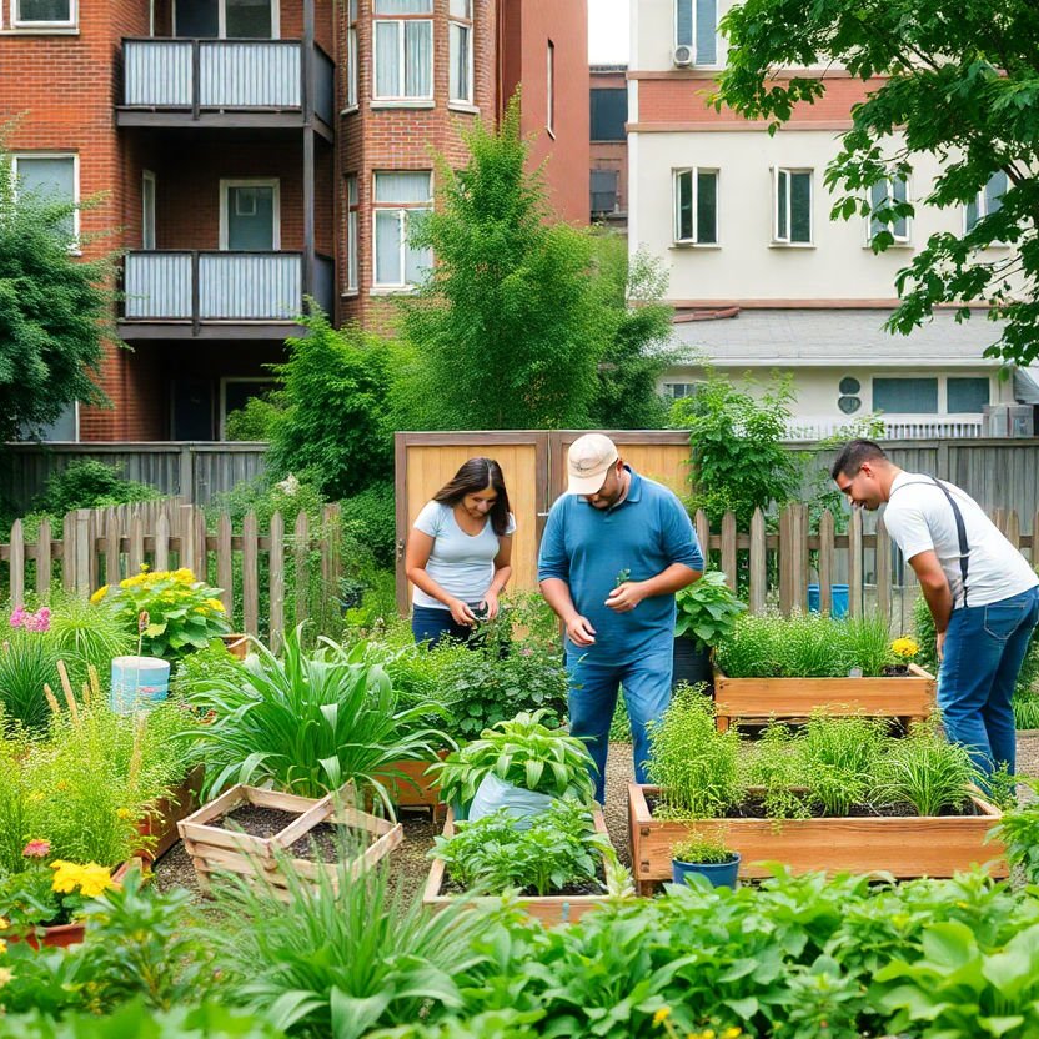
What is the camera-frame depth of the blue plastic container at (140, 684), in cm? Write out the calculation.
Edges: (110, 684), (169, 684)
Physical span across the line of sight ≈ 30.0 cm
Span in pixels = 169 − 110 = 59 px
Focal length ≈ 1500 px
Depth = focal length × physical span / span in pixels = 1500 × 30.0 / 59 = 762.7 cm
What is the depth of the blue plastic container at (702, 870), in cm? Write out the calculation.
Edges: (672, 874), (739, 870)
Physical span across the line of sight ≈ 24.4 cm
Span in pixels = √((739 − 672)² + (874 − 870)²) = 67 px
Depth = focal length × physical span / span in pixels = 1500 × 24.4 / 67 = 546.3 cm
